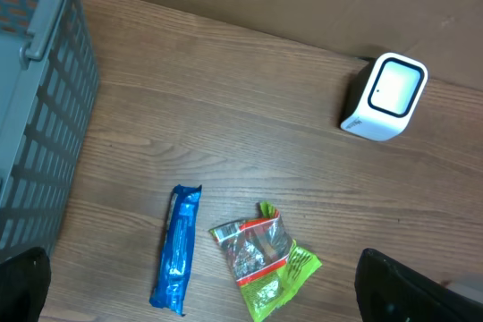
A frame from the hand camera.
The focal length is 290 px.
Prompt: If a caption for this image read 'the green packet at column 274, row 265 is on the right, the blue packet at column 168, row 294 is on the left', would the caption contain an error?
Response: no

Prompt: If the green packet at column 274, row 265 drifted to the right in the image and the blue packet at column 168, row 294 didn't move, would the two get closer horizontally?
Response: no

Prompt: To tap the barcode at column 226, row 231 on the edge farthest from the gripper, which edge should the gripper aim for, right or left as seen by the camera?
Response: right

